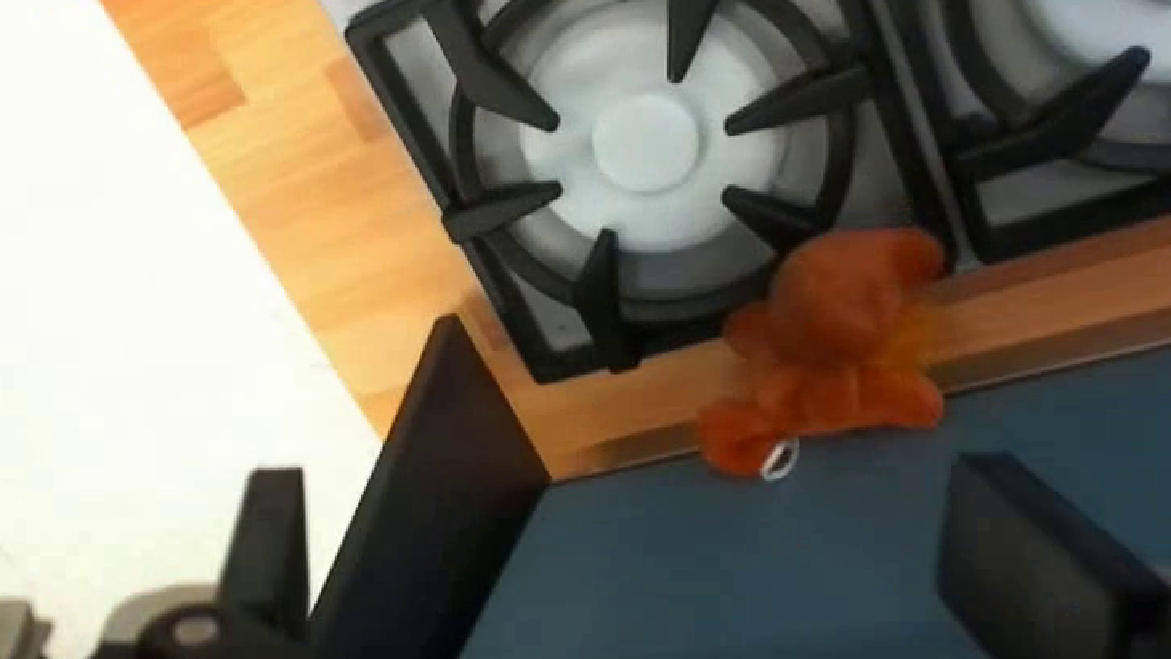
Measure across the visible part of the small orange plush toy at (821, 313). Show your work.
Real span ≈ 5.4 cm
Edges: (821, 236), (821, 435)
Apparent span = 435 - 236 = 199 px
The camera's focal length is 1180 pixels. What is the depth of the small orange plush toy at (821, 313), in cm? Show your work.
Distance = focal length × real span / apparent span = 1180 × 5.4 / 199 = 32.0 cm
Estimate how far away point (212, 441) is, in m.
1.335
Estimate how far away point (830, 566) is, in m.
0.294
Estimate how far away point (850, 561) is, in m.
0.291
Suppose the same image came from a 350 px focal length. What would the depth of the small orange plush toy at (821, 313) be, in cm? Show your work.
Distance = focal length × real span / apparent span = 350 × 5.4 / 199 = 9.5 cm
